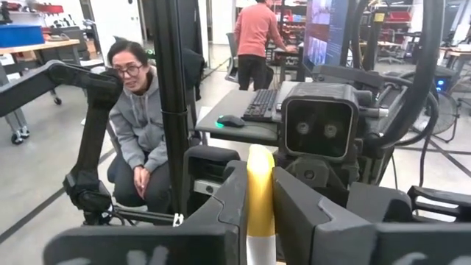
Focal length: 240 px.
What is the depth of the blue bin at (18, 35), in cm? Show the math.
Physical size ≈ 21.3 cm
Opposite edges: (22, 25), (22, 46)
Apparent size = 46 − 25 = 21 px
Depth = focal length × physical size ÷ apparent size = 240 × 21.3 ÷ 21 = 243.4 cm
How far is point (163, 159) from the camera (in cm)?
125.6
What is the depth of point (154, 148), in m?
1.305
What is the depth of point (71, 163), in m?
2.292
